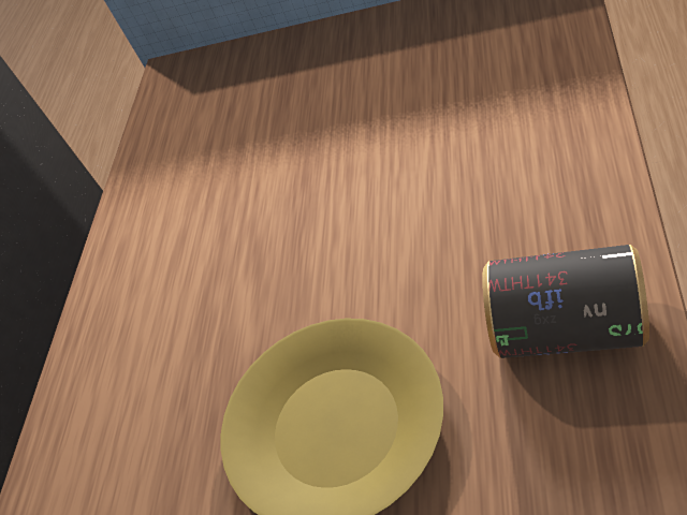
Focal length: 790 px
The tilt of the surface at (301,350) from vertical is 62 deg.
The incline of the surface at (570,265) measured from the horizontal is 9 deg.
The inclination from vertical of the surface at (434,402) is 64 deg.
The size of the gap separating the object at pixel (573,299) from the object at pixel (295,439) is 1.8 inches.
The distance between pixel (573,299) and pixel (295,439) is 9.4 inches.
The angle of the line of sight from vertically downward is 43 deg.
